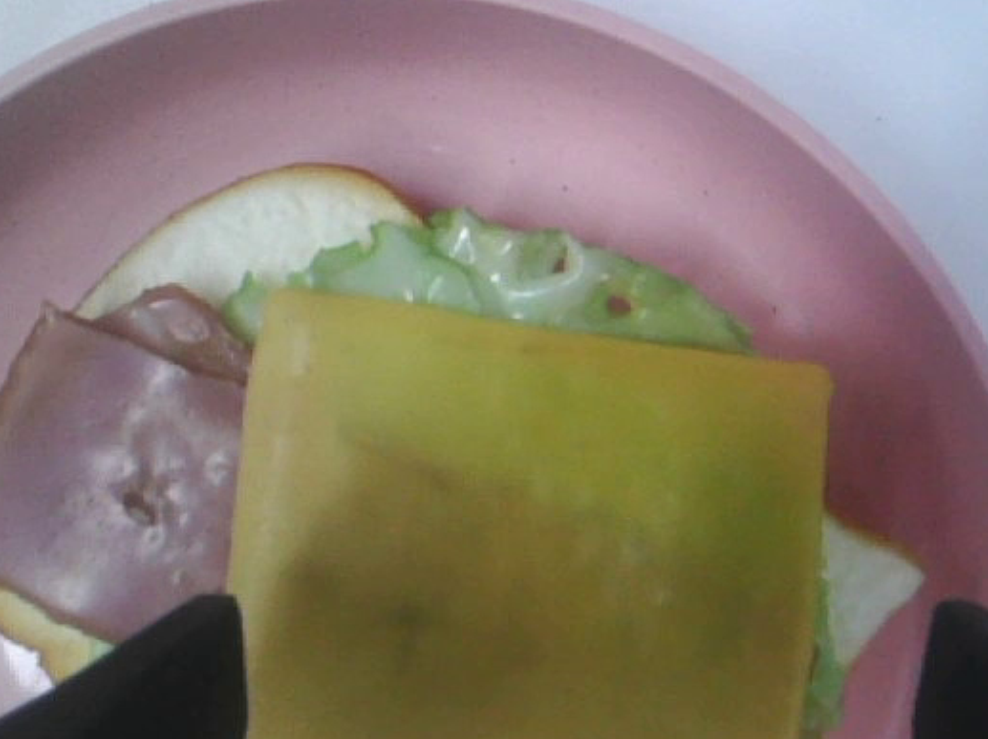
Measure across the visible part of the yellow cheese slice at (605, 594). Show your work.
Real size ≈ 8.4 cm
Edges: (234, 554), (813, 617)
Apparent size = √((813 − 234)² + (617 − 554)²) = 582 px
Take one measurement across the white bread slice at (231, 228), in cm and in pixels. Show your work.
Real size ≈ 1.3 cm
Edges: (215, 191), (249, 269)
Apparent size = √((249 − 215)² + (269 − 191)²) = 85 px
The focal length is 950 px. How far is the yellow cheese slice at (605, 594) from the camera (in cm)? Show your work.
Distance from the camera = focal length × real size / apparent size = 950 × 8.4 / 582 = 13.7 cm
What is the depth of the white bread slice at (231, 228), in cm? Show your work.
Distance from the camera = focal length × real size / apparent size = 950 × 1.3 / 85 = 14.5 cm
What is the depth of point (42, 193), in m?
0.155
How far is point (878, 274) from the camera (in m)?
0.151
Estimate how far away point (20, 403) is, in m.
0.138
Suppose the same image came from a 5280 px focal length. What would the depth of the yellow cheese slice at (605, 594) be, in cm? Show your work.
Distance from the camera = focal length × real size / apparent size = 5280 × 8.4 / 582 = 76.2 cm
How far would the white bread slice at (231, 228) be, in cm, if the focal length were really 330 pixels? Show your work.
Distance from the camera = focal length × real size / apparent size = 330 × 1.3 / 85 = 5.0 cm
